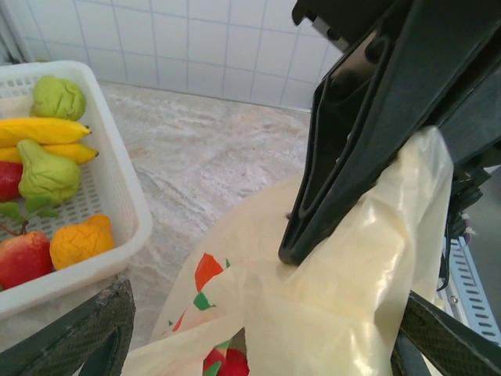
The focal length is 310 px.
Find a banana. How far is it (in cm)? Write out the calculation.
Location: (48, 131)
Opposite edges: (44, 117), (45, 144)
Apparent size = sqrt((45 - 44)^2 + (144 - 117)^2) = 27 px
Actual size ≈ 3.5 cm
Depth = focal length * actual size / apparent size = 310 * 3.5 / 27 = 40.2 cm
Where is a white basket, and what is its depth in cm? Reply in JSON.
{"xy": [110, 191], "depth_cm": 40.4}
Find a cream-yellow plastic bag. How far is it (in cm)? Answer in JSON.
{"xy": [324, 316], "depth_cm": 7.6}
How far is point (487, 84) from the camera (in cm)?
7.2
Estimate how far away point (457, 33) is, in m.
0.07
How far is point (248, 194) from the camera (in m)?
0.47
